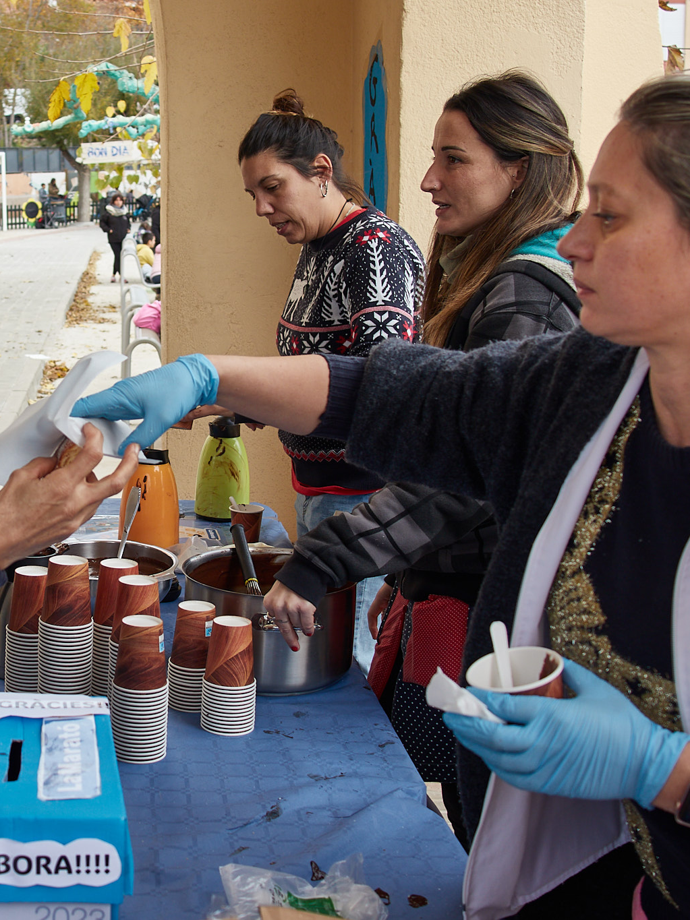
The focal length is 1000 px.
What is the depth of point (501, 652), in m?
1.158
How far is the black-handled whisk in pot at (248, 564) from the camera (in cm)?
207.6
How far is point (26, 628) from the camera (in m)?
1.914
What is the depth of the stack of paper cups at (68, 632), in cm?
184.7
